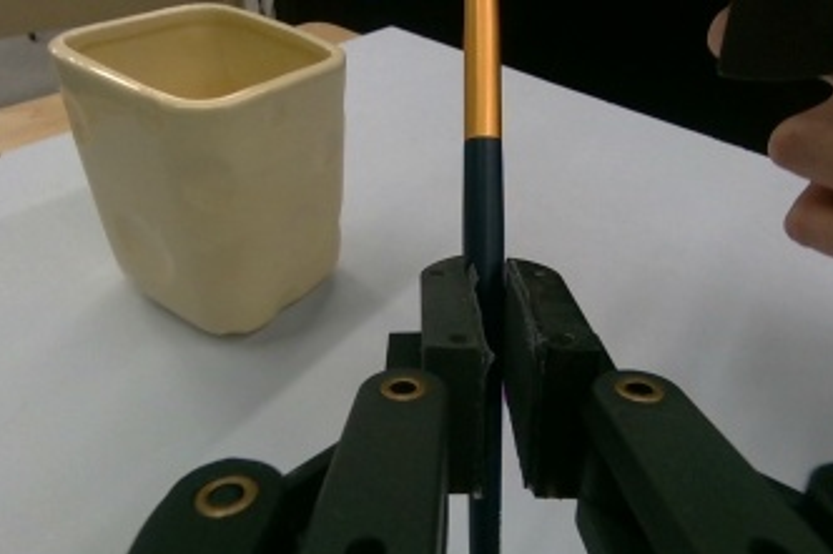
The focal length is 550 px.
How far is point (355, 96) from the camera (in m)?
0.446
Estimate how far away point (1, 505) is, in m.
0.182
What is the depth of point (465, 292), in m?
0.089
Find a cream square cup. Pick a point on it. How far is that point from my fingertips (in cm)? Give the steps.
Where the fingertips would meet: at (480, 310), depth ≈ 11.2 cm
Cream square cup: at (199, 86), depth ≈ 24.6 cm
Forward = object depth − fingertip depth = 24.6 − 11.2 = 13.4 cm
Right of the fingertips ≈ -11.5 cm
Down from the fingertips ≈ -9.9 cm
Total distance = √(forward² + right² + down²) = √(13.4² + (-11.5)² + (-9.9)²) = 20.2 cm
